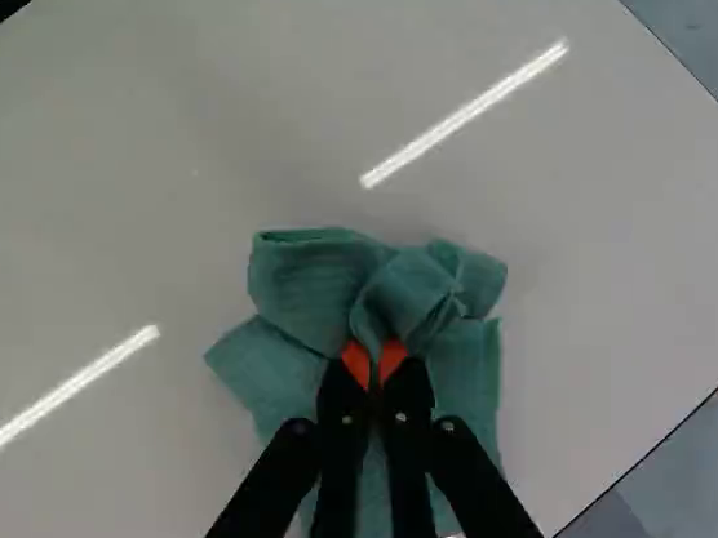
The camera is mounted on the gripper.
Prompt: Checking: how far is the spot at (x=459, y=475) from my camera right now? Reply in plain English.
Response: From the viewpoint of this photo, the spot at (x=459, y=475) is 9.9 cm away.

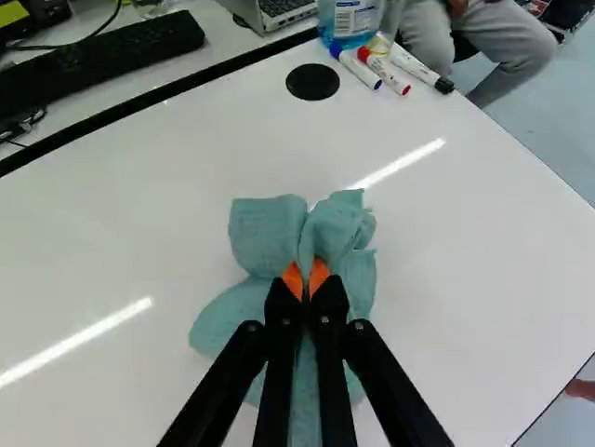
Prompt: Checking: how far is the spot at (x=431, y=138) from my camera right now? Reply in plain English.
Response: From the viewpoint of this photo, the spot at (x=431, y=138) is 32.4 cm away.

